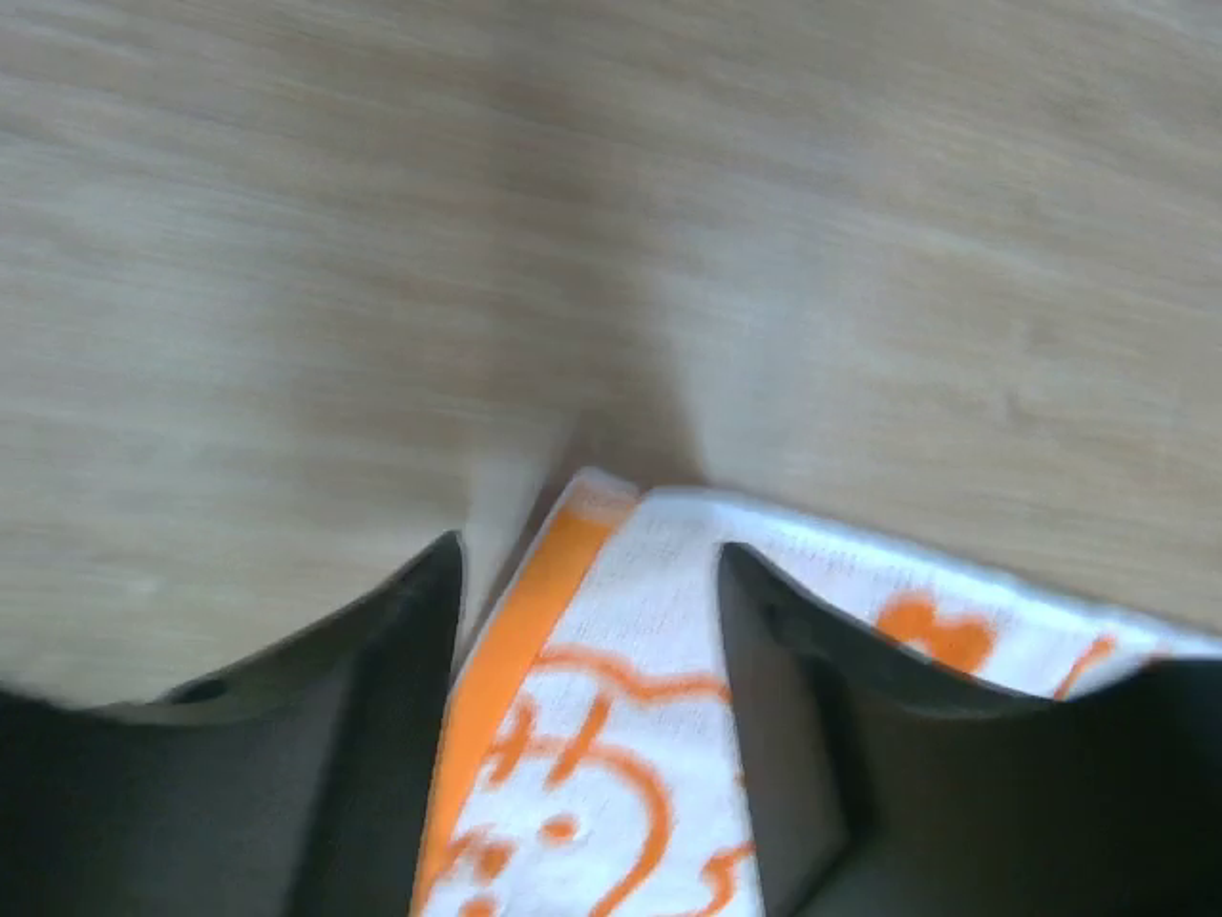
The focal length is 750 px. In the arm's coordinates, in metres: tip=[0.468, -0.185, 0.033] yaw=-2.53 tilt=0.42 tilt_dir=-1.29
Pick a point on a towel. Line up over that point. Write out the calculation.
Towel: at (587, 788)
Going straight down, the gripper lands at: (586, 515)
Error right in the image ≈ 0.000 m
Error up in the image ≈ -0.093 m
Image right, in the arm's axes = (cos(yaw), sin(yaw)) = (cos(-2.53), sin(-2.53)) = (-0.819, -0.574)
Image up, in the arm's axes = (-sin(yaw), cos(yaw)) = (0.574, -0.819)
Move = error right × image right + error up × image up = 0.000 × (-0.819, -0.574) + (-0.093) × (0.574, -0.819) = (-0.053, 0.076) m
New position = tip + move = (0.468, -0.185) + (-0.053, 0.076) = (0.415, -0.109) m
Length of the move = √((-0.053)² + 0.076²) = 0.093 m
Lined up to begin with (within 0.02 m)? 0.093 ≥ 0.02, so no
